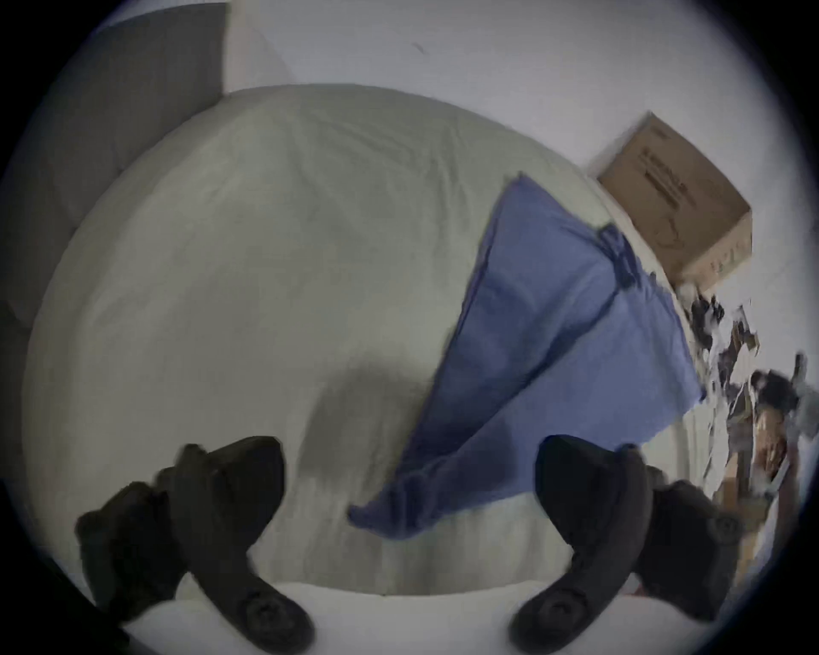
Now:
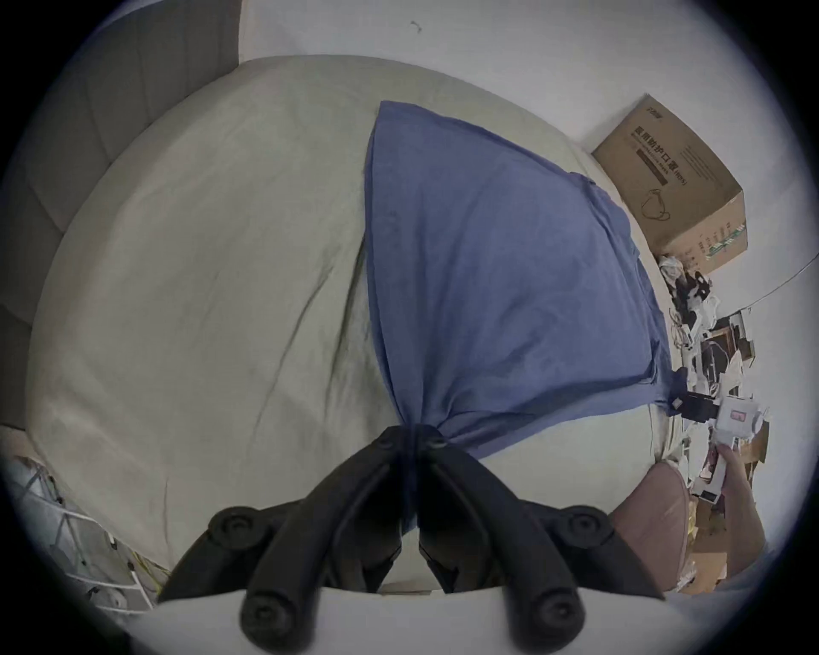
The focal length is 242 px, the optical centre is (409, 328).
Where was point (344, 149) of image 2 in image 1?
[380, 242]
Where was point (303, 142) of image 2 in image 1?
[312, 227]
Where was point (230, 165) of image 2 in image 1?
[204, 278]
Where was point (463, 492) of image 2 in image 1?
on the gripper
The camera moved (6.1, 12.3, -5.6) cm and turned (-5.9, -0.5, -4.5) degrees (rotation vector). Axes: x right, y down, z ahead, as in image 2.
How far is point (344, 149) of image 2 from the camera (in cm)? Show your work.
In image 1: (380, 242)
Lens distortion: too large to triangulate
Estimated depth ≈ 22.6 cm
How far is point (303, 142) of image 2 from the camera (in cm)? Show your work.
In image 1: (312, 227)
Lens distortion: too large to triangulate
Estimated depth ≈ 21.6 cm
